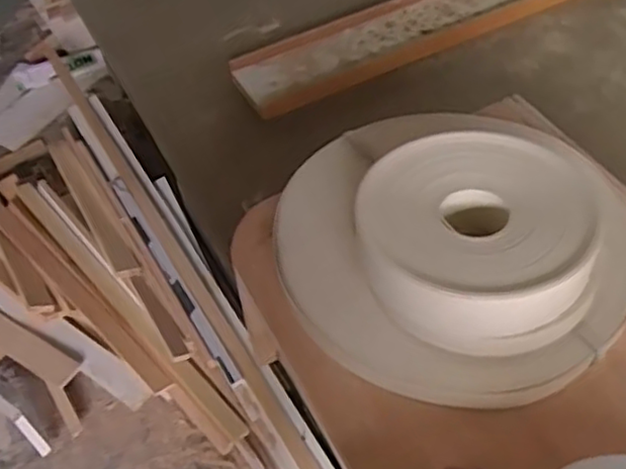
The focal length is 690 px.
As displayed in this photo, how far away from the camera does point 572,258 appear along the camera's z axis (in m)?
0.480

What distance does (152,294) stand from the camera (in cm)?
160.1

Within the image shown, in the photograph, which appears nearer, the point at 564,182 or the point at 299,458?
the point at 564,182

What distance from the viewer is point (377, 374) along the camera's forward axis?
531mm

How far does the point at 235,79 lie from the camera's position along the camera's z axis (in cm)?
94.5

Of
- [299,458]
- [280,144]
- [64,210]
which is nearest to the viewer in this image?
[280,144]

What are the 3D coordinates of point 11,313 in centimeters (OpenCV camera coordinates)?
(-71.4, 18.8, 163.1)

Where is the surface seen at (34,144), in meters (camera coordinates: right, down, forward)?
(-0.800, -0.260, 1.992)

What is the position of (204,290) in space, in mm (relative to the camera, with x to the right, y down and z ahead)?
(-248, 129, 1582)

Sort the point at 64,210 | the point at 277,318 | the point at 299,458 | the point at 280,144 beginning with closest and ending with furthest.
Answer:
the point at 277,318
the point at 280,144
the point at 299,458
the point at 64,210

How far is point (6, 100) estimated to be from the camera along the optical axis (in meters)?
2.130

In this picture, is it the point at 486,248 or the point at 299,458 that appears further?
the point at 299,458

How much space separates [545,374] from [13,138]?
2.028 m

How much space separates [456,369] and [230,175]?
497mm

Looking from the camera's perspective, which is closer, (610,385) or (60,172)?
(610,385)

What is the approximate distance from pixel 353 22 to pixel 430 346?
0.645 metres

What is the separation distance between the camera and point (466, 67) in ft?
3.223

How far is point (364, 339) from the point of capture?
0.540 meters

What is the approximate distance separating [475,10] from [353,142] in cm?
51.4

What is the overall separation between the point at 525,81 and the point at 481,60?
71 millimetres

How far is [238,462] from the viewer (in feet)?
4.700

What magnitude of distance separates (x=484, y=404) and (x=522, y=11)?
2.377 feet

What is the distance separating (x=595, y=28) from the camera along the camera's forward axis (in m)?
1.004
